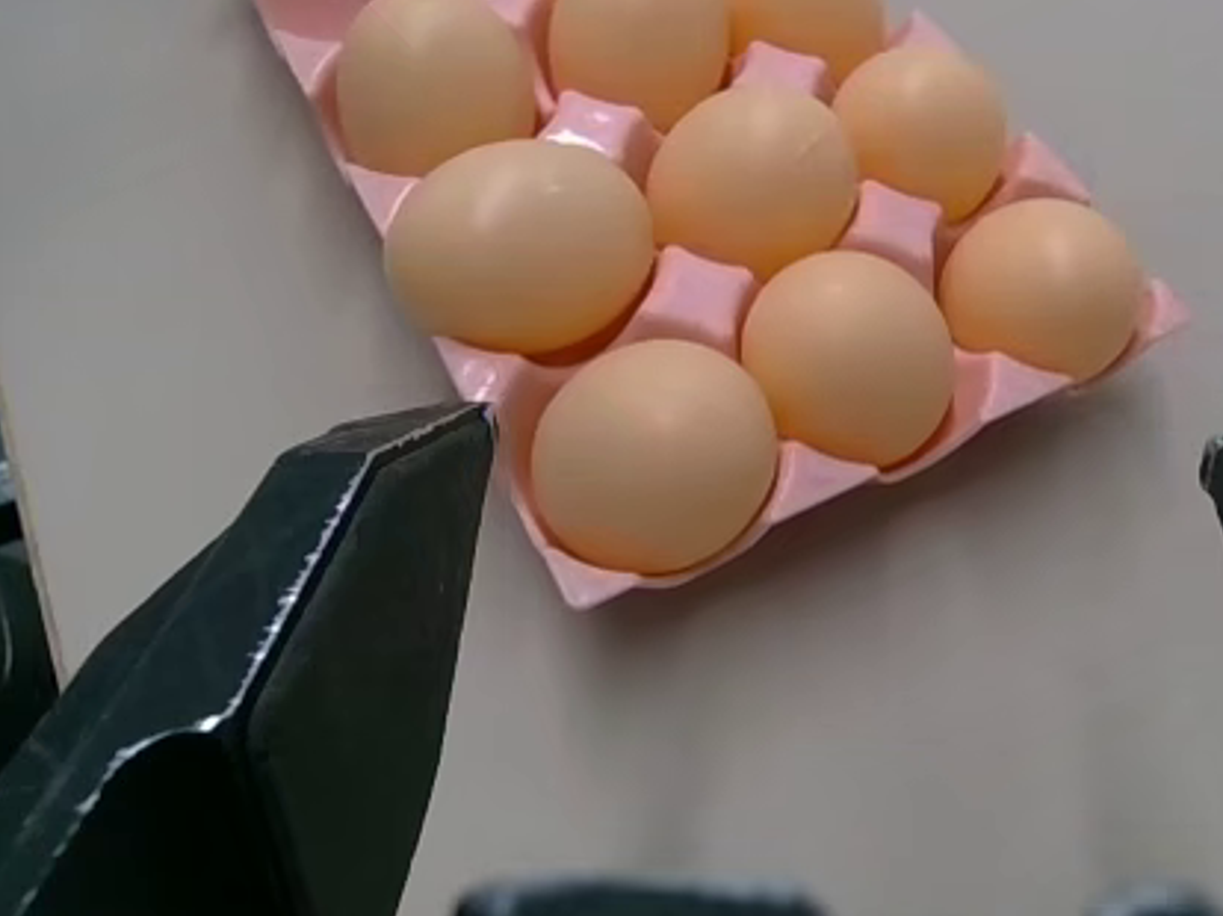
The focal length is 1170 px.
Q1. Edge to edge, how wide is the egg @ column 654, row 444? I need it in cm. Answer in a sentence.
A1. From the image, the width of the egg @ column 654, row 444 is estimated at 4.2 cm.

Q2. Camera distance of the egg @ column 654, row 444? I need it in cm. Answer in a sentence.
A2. The image puts the egg @ column 654, row 444 at a depth of 19.0 cm.

